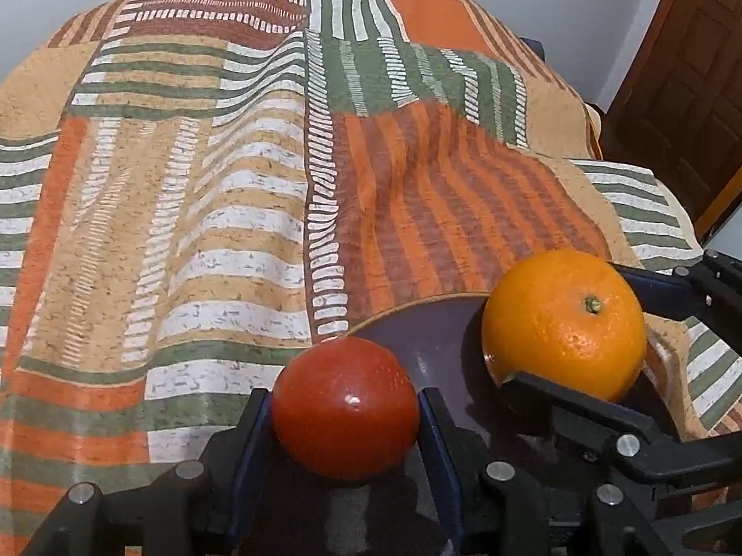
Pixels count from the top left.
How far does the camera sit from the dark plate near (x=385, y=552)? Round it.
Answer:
The dark plate near (x=385, y=552) sits about 11cm away.
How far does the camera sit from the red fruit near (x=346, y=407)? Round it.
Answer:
The red fruit near (x=346, y=407) sits about 9cm away.
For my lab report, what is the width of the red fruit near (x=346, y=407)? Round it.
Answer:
Looks like 4cm.
